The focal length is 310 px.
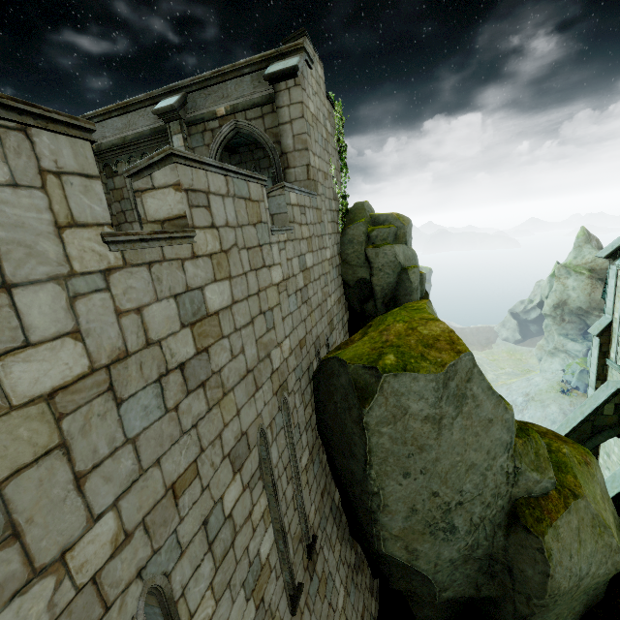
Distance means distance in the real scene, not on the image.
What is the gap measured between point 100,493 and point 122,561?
25.4 inches

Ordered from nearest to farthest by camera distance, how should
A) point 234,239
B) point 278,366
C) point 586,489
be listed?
1. point 234,239
2. point 278,366
3. point 586,489

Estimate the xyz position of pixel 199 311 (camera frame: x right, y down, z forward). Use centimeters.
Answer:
(-126, 2, 353)

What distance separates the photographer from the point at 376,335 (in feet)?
20.5

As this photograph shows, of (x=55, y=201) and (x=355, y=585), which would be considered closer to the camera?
(x=55, y=201)

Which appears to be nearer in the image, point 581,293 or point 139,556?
point 139,556

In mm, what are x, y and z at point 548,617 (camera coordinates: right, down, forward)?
(5088, 6554, 6605)

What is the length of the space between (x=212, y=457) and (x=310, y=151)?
7.39 metres

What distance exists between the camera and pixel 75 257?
224 cm

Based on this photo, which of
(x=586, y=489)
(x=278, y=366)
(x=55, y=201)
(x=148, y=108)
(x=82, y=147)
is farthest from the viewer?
(x=148, y=108)

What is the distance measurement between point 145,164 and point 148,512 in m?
3.40

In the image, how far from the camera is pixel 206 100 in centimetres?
870

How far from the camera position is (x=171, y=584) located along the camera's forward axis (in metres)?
2.95

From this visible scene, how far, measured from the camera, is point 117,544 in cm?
246

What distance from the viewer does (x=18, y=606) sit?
6.03 ft

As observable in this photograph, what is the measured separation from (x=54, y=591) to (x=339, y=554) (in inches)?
299

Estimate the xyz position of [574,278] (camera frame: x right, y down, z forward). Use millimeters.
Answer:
(52884, -6284, 61875)

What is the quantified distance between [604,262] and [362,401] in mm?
78551

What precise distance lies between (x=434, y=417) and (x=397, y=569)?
4417mm

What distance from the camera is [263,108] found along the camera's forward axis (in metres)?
8.18

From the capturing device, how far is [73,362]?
219 cm

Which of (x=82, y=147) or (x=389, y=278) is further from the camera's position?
(x=389, y=278)

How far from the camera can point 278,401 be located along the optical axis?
5.41m
